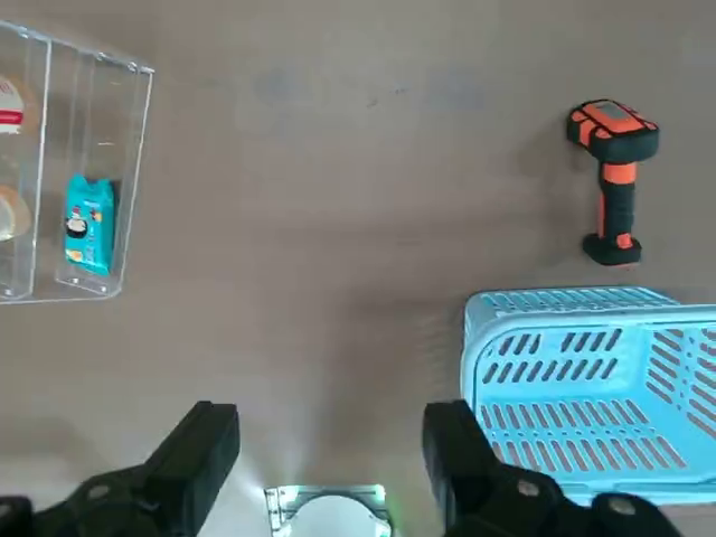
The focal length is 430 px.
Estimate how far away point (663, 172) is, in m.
0.55
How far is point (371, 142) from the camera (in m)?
0.55
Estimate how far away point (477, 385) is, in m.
0.46
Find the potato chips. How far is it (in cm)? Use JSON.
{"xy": [90, 226], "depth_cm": 55.7}
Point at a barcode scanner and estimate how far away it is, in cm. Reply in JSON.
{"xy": [611, 163], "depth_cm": 47.7}
